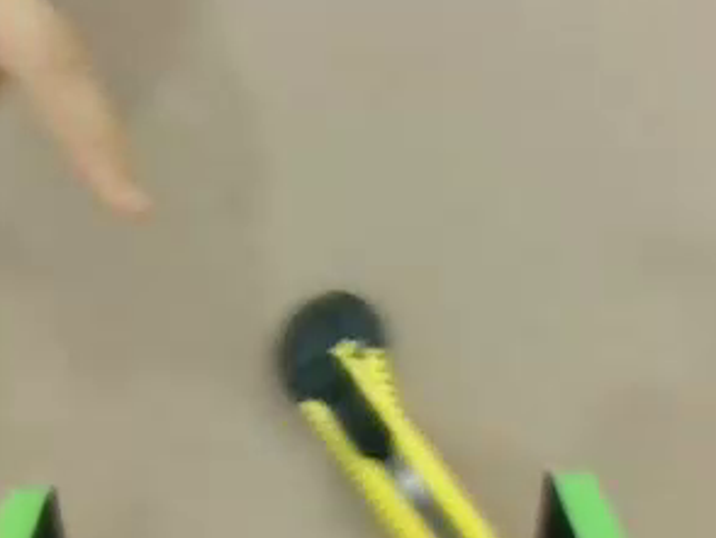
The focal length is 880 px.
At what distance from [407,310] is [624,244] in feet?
0.251

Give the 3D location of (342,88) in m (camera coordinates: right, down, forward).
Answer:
(-0.005, -0.065, 0.313)

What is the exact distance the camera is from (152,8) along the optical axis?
0.331 metres

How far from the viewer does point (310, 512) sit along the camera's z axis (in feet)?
0.942

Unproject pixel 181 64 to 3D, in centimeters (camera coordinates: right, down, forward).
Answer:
(-6.7, -7.8, 32.5)

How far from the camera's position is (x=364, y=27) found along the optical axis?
1.036ft

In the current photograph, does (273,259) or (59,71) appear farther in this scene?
(273,259)

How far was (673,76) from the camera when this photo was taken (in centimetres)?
29.5

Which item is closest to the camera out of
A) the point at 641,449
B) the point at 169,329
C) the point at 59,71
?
the point at 59,71

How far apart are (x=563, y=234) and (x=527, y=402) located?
5.7 cm

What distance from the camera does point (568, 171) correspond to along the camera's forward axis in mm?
295

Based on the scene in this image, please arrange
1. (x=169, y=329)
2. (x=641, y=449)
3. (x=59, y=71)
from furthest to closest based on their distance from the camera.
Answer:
(x=169, y=329) → (x=641, y=449) → (x=59, y=71)

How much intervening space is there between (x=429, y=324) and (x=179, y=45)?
0.143 meters

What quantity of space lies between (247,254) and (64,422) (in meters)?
0.091

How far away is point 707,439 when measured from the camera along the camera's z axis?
10.76 inches

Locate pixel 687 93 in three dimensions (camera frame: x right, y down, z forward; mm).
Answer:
(117, -61, 294)

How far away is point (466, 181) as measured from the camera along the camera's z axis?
0.300 metres

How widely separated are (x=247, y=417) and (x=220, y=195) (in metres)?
0.079

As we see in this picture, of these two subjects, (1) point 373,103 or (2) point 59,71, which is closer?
(2) point 59,71

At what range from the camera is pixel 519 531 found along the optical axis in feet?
0.906

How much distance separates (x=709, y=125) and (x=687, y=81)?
18 mm

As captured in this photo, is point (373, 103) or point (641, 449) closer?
point (641, 449)

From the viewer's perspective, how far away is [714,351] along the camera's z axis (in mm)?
278
